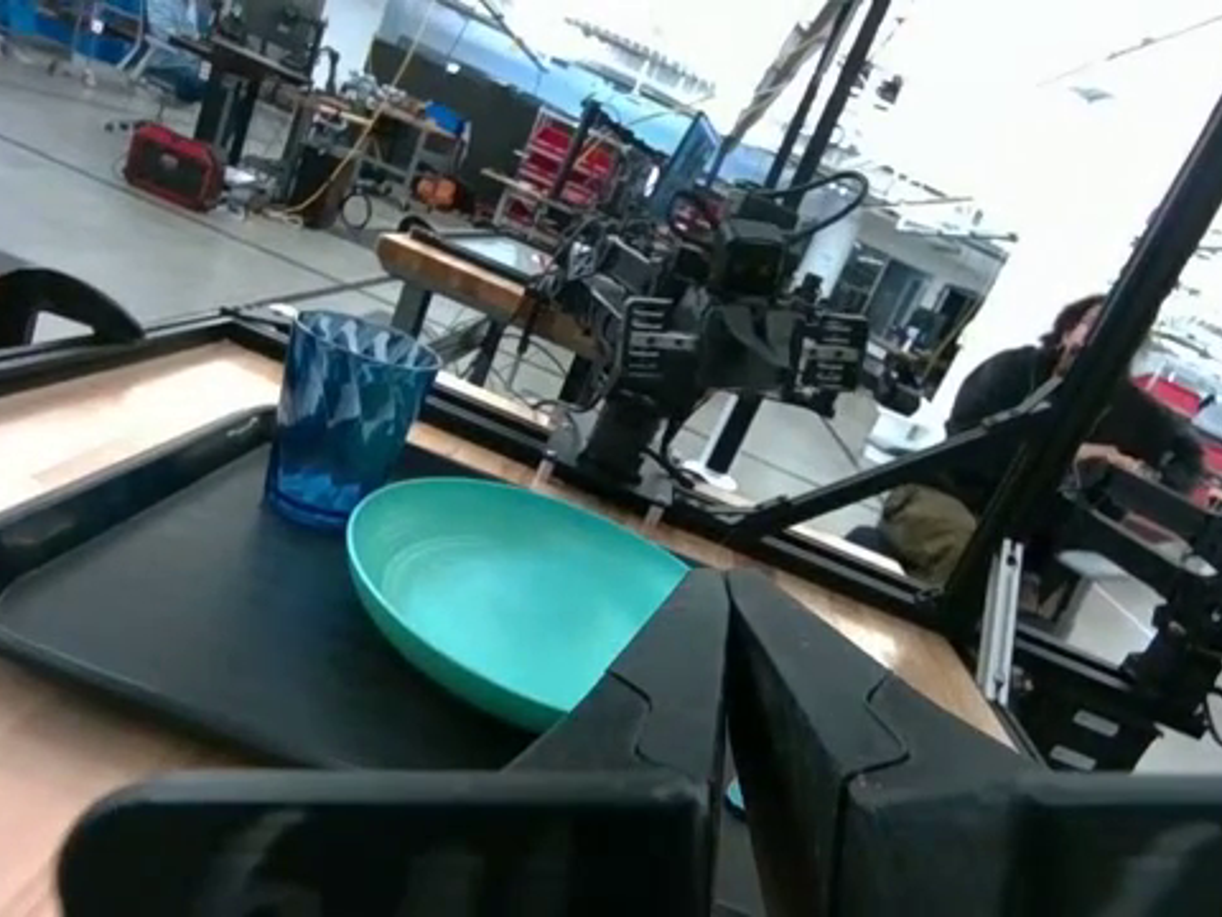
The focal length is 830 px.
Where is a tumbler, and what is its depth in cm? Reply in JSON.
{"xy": [357, 373], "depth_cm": 46.2}
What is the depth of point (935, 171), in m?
4.948
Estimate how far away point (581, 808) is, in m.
0.035
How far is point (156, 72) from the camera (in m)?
5.361
